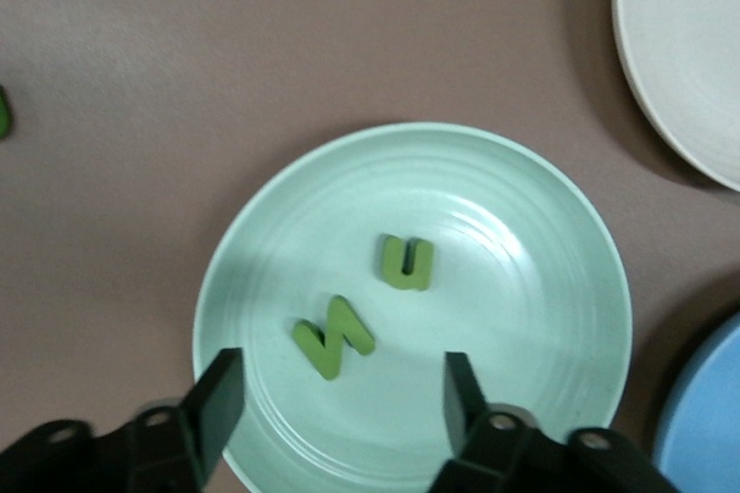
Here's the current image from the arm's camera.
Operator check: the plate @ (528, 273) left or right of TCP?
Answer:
Right.
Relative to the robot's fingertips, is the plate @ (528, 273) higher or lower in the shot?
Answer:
Higher.
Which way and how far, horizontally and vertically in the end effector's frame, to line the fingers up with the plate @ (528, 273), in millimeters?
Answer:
Right by 87 mm, up by 23 mm.
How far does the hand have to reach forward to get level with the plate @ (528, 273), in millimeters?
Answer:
70 mm.
